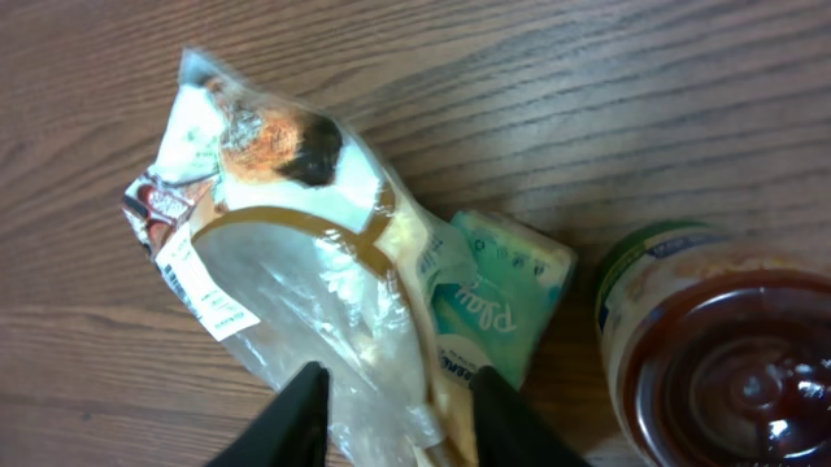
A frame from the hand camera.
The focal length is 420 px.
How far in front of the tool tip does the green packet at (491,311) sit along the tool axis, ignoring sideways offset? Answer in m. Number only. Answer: 0.069
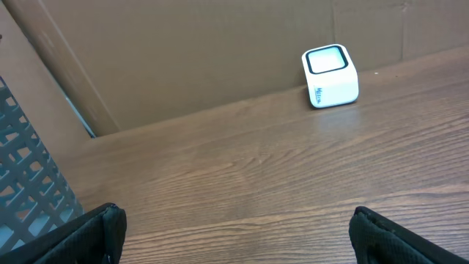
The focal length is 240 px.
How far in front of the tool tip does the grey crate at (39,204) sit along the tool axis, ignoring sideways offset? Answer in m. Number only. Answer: 0.127
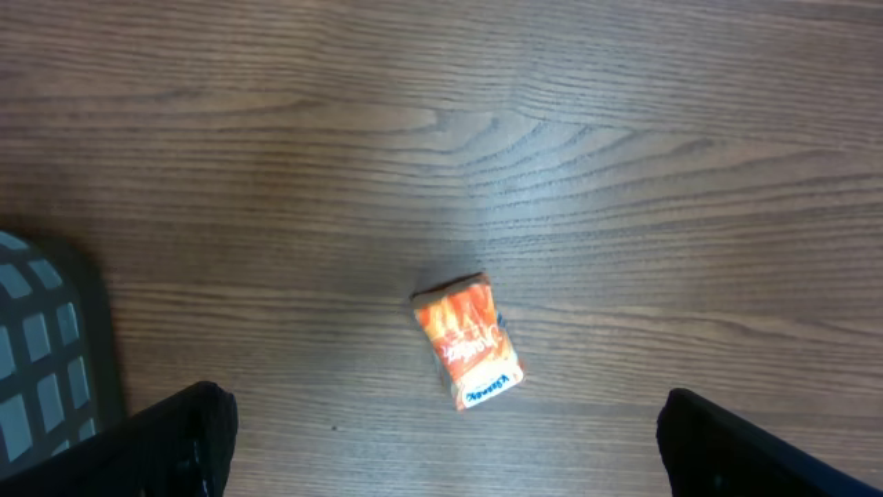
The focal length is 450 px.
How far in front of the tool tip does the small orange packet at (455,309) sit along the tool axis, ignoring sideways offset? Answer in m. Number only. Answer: 0.160
